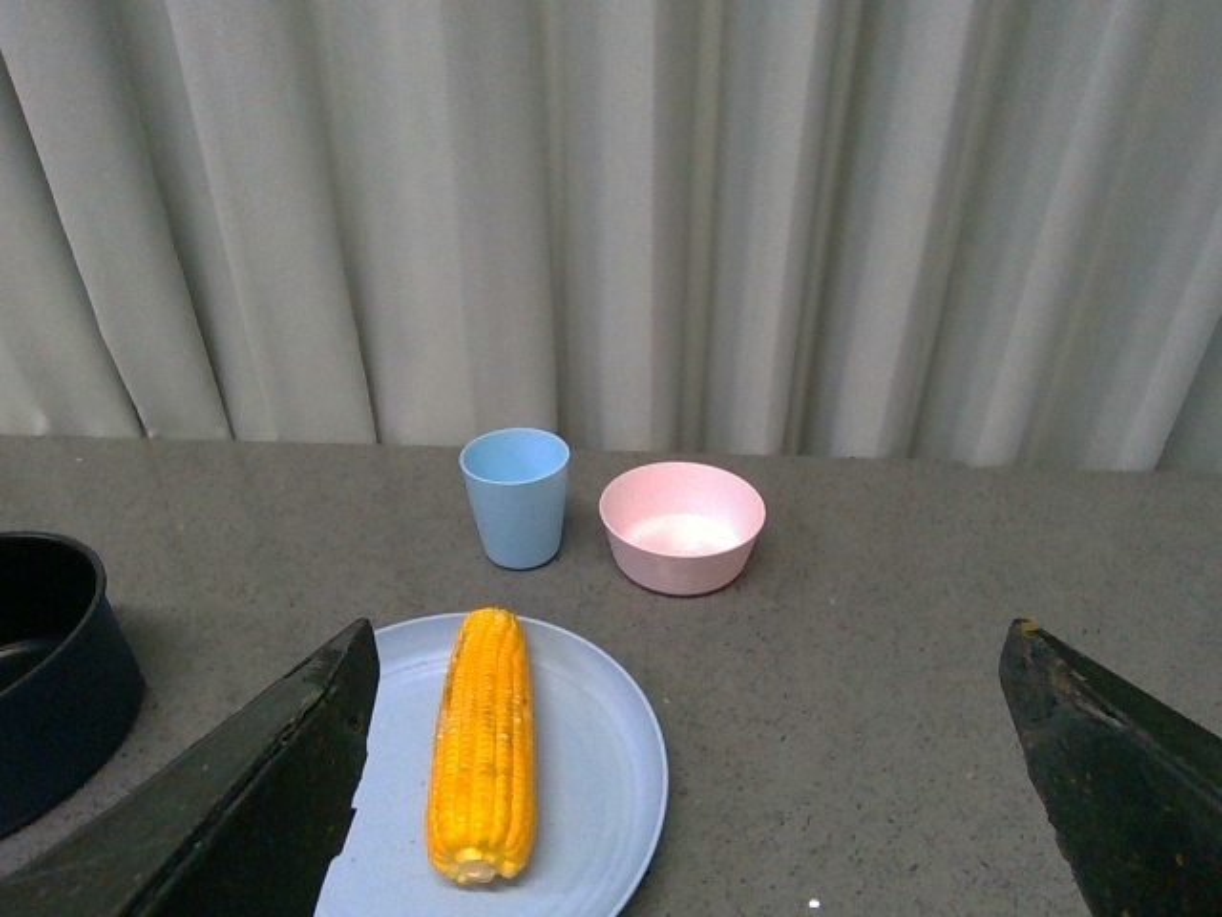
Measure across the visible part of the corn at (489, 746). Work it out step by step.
Actual size ≈ 4.7 cm
Edge pixels: (436, 746), (533, 746)
Size in pixels = 533 - 436 = 97 px
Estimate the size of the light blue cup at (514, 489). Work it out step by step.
Actual size ≈ 10.7 cm
Edge pixels: (514, 428), (514, 568)
Size in pixels = 568 - 428 = 140 px
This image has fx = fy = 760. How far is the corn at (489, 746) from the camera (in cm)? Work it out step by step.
Depth = focal length × actual size / size in pixels = 760 × 4.7 / 97 = 36.8 cm
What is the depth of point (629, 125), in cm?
58.4
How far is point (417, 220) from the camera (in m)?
0.621
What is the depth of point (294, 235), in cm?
62.2
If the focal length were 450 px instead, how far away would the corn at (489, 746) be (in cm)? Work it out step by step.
Depth = focal length × actual size / size in pixels = 450 × 4.7 / 97 = 21.8 cm
